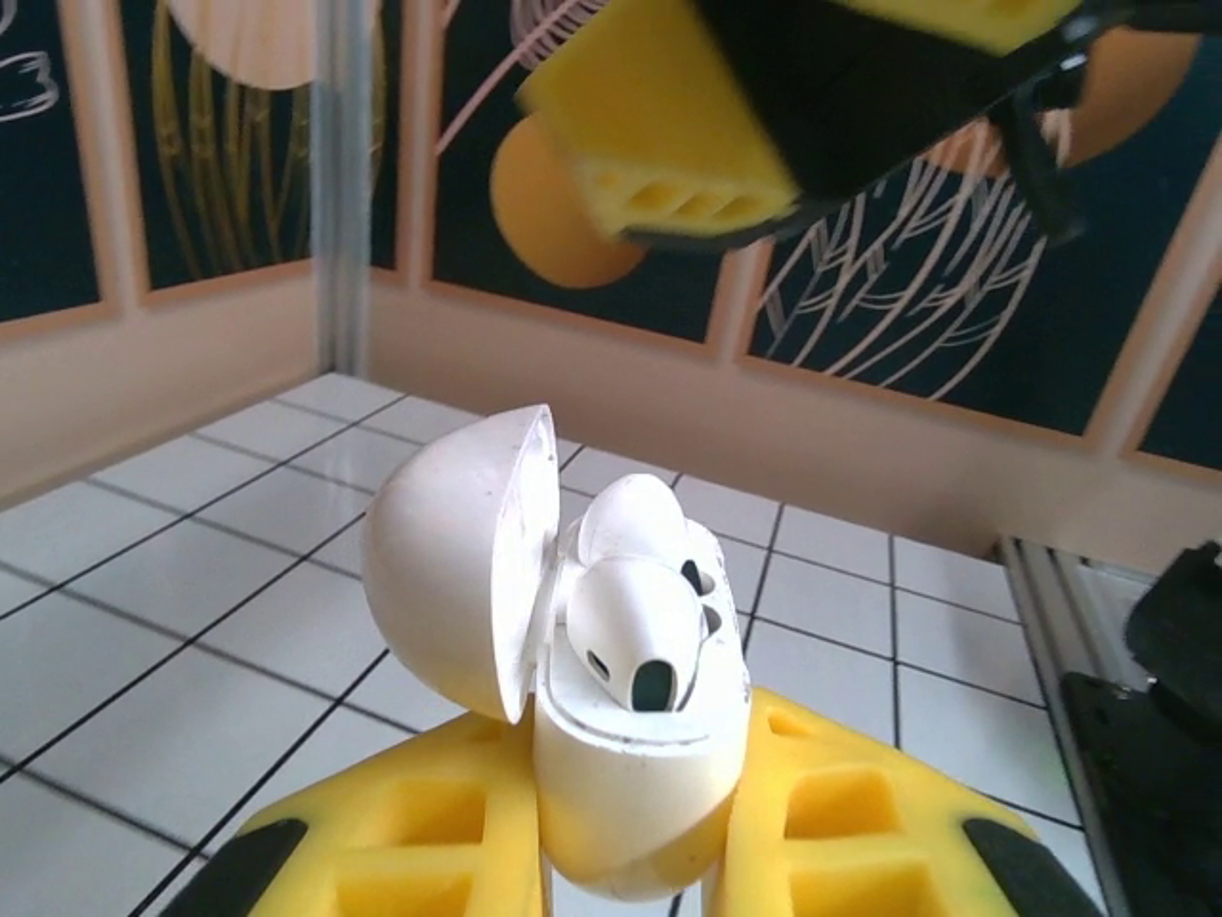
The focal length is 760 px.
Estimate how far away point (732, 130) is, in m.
0.15
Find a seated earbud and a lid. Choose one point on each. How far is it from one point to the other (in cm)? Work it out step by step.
Seated earbud: at (634, 616), depth ≈ 6.7 cm
Lid: at (461, 526), depth ≈ 6.7 cm
Offset in the image plane ≈ 1.7 cm
Depth offset = 6.7 - 6.7 = 0.0 cm
Distance = sqrt(offset in the image plane^2 + depth offset^2) = sqrt(1.7^2 + 0.0^2) = 1.7 cm
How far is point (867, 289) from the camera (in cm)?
68.3
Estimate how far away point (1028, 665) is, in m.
0.54
